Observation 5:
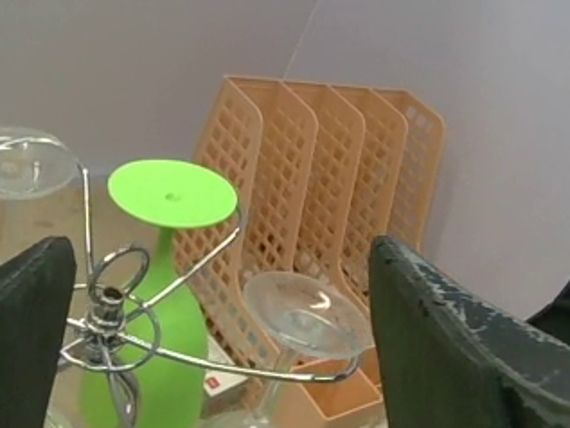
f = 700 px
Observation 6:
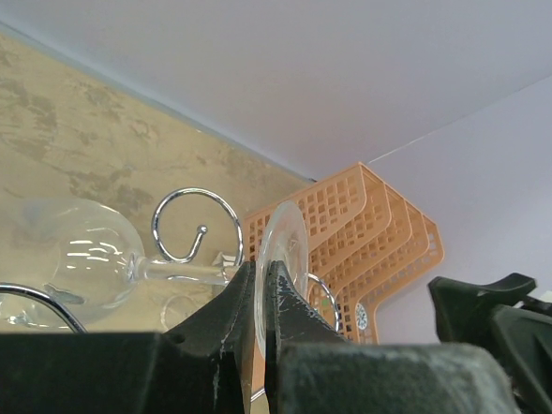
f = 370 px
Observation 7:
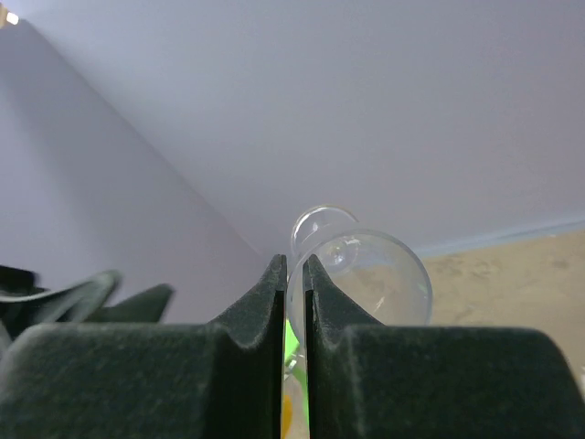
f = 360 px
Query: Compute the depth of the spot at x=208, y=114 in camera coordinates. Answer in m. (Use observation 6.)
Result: 0.747 metres, roughly.
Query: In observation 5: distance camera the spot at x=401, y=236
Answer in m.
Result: 0.996 metres or so.
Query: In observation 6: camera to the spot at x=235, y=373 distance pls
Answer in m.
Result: Close to 0.064 metres.
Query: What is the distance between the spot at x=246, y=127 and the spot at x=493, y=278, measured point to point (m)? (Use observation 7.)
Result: Looks like 0.577 metres.
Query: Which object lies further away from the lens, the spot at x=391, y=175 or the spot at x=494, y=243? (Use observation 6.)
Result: The spot at x=391, y=175.
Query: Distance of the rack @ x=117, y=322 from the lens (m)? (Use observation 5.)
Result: 0.326 metres or so.
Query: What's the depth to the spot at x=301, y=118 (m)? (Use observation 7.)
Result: Close to 0.708 metres.
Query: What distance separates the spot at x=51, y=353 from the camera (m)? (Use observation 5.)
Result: I'd say 0.134 metres.
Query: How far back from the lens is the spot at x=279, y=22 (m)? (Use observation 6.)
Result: The spot at x=279, y=22 sits about 0.572 metres away.
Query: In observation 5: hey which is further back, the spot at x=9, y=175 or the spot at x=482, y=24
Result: The spot at x=482, y=24, it's more distant.
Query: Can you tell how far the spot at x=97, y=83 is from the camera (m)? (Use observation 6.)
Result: Depth: 0.598 metres.
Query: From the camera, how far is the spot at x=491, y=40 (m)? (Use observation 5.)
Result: Close to 0.919 metres.
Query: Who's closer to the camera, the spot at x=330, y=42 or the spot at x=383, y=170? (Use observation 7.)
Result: The closer one is the spot at x=330, y=42.
